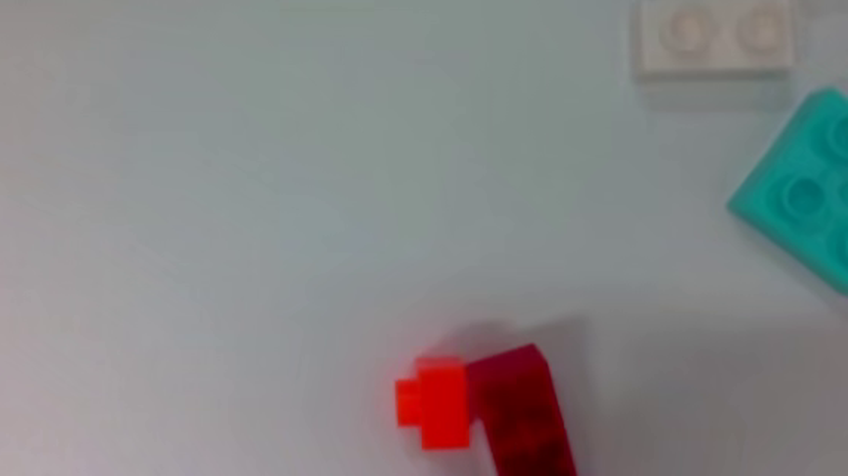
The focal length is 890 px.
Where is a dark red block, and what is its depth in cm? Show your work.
Location: (514, 398)
Opposite edges: (486, 428), (559, 408)
Size in the image = √((559 - 486)² + (428 - 408)²) = 76 px
Physical size ≈ 1.5 cm
Depth = focal length × physical size / size in the image = 890 × 1.5 / 76 = 17.6 cm
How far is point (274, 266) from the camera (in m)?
0.19
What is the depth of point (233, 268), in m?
0.19
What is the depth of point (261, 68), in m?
0.19
